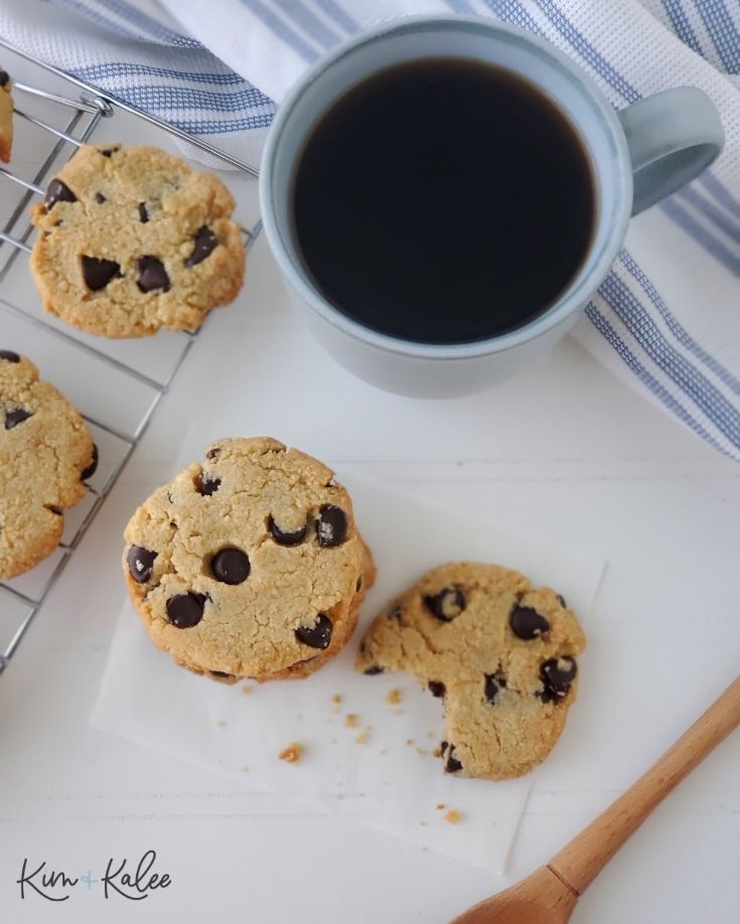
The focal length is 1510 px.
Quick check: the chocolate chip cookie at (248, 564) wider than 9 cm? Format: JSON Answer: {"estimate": false}
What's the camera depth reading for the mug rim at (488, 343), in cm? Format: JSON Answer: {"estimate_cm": 36.0}
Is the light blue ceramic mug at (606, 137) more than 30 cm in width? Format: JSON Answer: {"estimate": false}
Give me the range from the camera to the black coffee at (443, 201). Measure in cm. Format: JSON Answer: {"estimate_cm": 37.9}
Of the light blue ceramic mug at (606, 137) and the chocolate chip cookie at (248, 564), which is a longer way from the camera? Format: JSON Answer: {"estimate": "chocolate chip cookie"}
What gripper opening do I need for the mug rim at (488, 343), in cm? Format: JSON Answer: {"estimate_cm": 8.8}
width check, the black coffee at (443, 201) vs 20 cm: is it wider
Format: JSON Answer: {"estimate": false}
